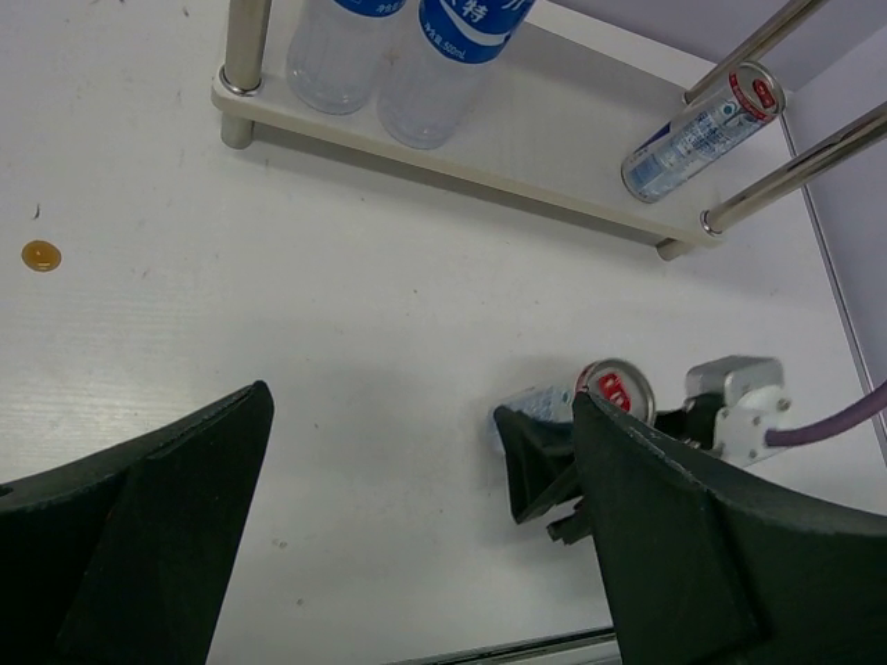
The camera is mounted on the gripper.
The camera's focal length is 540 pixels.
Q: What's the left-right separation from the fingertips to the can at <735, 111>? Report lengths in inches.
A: right: 9.1
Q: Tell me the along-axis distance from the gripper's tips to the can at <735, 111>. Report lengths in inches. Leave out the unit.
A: 12.7
